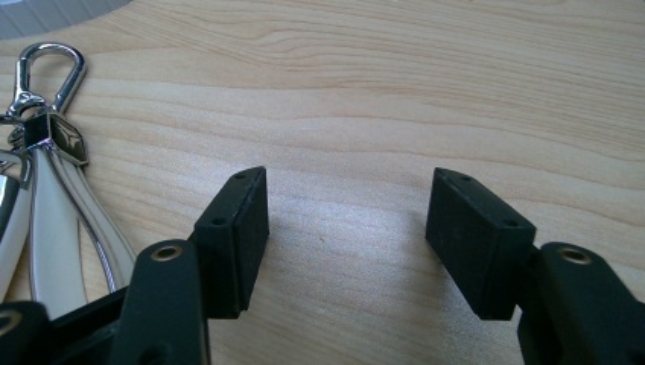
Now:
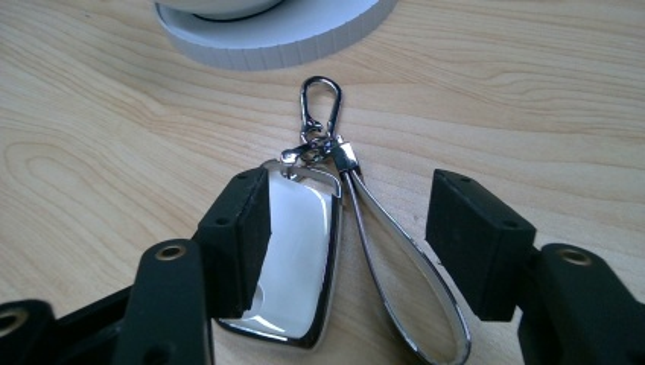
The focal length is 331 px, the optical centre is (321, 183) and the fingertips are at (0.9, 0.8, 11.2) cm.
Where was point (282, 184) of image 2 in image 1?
out of view
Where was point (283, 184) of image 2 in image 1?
out of view
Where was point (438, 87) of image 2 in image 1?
[202, 50]
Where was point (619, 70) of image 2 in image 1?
[382, 25]
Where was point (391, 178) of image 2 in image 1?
[128, 153]
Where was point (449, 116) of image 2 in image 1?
[206, 79]
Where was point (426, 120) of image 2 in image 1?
[180, 86]
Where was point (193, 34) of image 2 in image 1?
out of view
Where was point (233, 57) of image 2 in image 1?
out of view
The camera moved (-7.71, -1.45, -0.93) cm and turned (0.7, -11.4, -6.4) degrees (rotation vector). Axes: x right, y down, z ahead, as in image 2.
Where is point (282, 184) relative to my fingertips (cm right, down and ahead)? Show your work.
Same point in image 1: out of view, so can't triangulate
Estimated depth ≈ 13.4 cm
Right of the camera = (x − centre x) × depth ÷ focal length = (282 − 321) × 13.4 ÷ 331 = -1.6 cm
Down from the camera = (y − centre y) × depth ÷ focal length = (184 − 183) × 13.4 ÷ 331 = 0.0 cm
Offset = (right, down, depth) − fingertips = (-1.6, 0.0, 13.4) − (0.9, 0.8, 11.2) = (-2.5, -0.8, 2.2) cm
If I closed now, would that point be between the fingertips? no
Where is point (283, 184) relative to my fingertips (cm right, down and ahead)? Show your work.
Same point in image 1: out of view, so can't triangulate
Estimated depth ≈ 13.4 cm
Right of the camera = (x − centre x) × depth ÷ focal length = (283 − 321) × 13.4 ÷ 331 = -1.5 cm
Down from the camera = (y − centre y) × depth ÷ focal length = (184 − 183) × 13.4 ÷ 331 = 0.0 cm
Offset = (right, down, depth) − fingertips = (-1.5, 0.0, 13.4) − (0.9, 0.8, 11.2) = (-2.4, -0.8, 2.2) cm
If I closed now, would that point be between the fingertips? no
